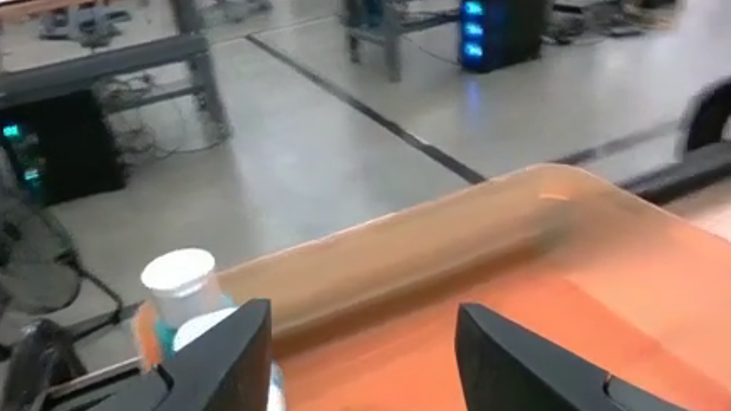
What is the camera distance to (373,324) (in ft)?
1.047

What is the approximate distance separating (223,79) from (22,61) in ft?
4.250

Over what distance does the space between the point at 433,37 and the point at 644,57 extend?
138.0 cm

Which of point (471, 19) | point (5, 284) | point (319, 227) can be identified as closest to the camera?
point (5, 284)

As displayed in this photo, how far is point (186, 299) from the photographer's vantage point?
0.207 meters

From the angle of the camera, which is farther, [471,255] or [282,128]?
[282,128]

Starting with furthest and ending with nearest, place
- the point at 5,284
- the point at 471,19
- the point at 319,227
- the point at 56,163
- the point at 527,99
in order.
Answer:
the point at 471,19 > the point at 527,99 > the point at 56,163 > the point at 319,227 > the point at 5,284

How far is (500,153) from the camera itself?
8.101 feet

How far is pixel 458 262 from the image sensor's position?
33.5 centimetres

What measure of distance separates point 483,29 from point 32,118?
2.409 metres

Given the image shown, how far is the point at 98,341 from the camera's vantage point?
1576 millimetres

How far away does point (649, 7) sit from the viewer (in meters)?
3.894

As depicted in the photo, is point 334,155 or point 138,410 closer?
point 138,410

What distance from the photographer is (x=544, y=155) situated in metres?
2.413

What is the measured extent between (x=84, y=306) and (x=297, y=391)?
5.564ft

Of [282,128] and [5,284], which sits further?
[282,128]

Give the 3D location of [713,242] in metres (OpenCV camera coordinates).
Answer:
(0.153, 0.017, 0.253)

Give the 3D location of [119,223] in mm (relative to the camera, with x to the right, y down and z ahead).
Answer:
(-1049, 77, 2231)

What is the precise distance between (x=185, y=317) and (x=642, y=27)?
4.245 metres

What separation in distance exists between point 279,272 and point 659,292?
0.194 meters

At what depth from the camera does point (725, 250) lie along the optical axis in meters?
0.249

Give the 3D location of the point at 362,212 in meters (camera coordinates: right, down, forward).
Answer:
(-0.015, 0.029, 2.136)

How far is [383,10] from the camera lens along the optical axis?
3.347 meters
